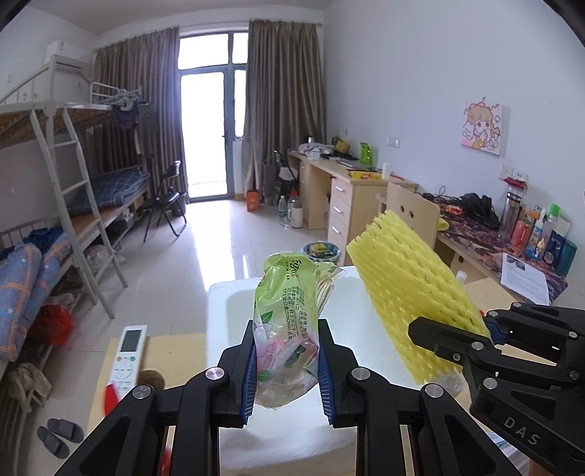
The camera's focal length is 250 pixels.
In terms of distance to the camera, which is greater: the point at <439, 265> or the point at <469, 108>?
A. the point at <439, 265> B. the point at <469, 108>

B. the point at <469, 108>

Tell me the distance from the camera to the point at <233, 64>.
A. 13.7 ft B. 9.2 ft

B. 9.2 ft

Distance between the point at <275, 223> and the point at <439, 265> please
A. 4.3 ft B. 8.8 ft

B. 8.8 ft

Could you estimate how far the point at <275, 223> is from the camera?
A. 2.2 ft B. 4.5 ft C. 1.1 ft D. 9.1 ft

D. 9.1 ft

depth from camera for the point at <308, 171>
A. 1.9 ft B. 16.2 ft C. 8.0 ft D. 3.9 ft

C. 8.0 ft

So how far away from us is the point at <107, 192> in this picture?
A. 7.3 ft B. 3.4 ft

A. 7.3 ft

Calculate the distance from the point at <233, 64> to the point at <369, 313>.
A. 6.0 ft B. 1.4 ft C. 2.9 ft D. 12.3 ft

D. 12.3 ft

